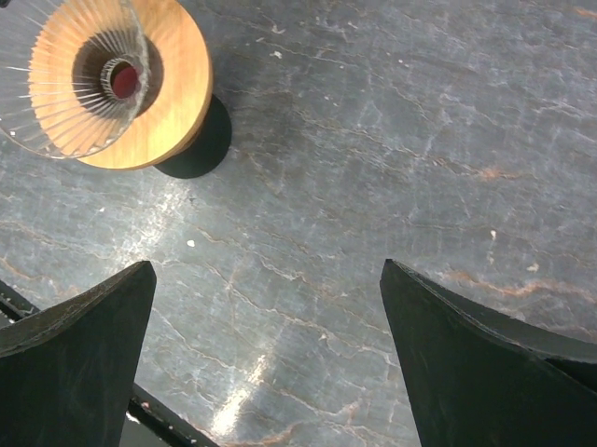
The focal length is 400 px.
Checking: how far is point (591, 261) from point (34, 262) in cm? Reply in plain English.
Point (34, 262) lies at a distance from point (591, 261) of about 54.3 centimetres.
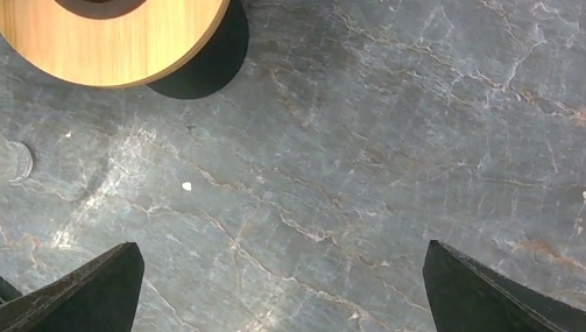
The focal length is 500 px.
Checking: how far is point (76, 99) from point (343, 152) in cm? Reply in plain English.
Point (343, 152) lies at a distance from point (76, 99) of about 20.3 centimetres.
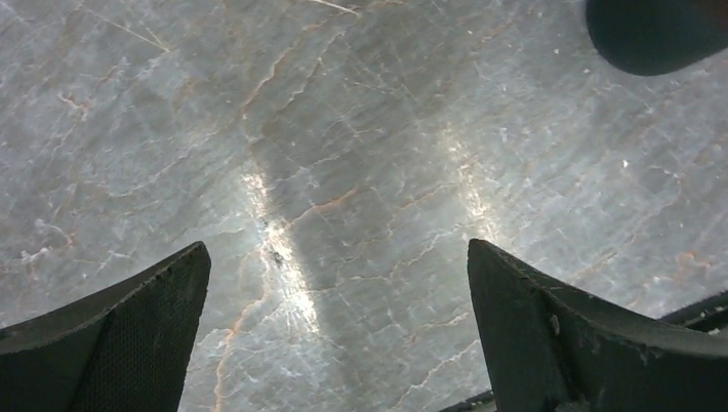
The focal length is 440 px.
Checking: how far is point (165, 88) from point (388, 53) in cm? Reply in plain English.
Point (388, 53) lies at a distance from point (165, 88) of about 15.1 centimetres.
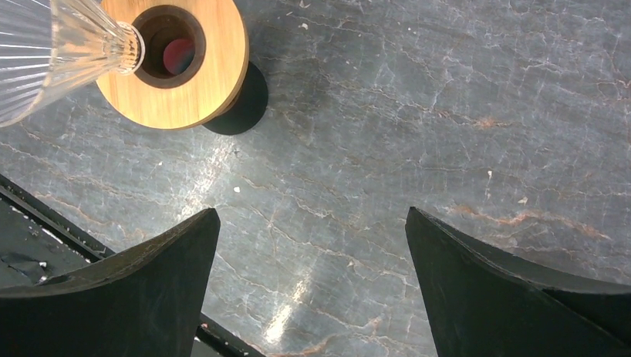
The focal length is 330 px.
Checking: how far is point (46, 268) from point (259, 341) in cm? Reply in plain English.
Point (259, 341) lies at a distance from point (46, 268) of about 28.2 centimetres.
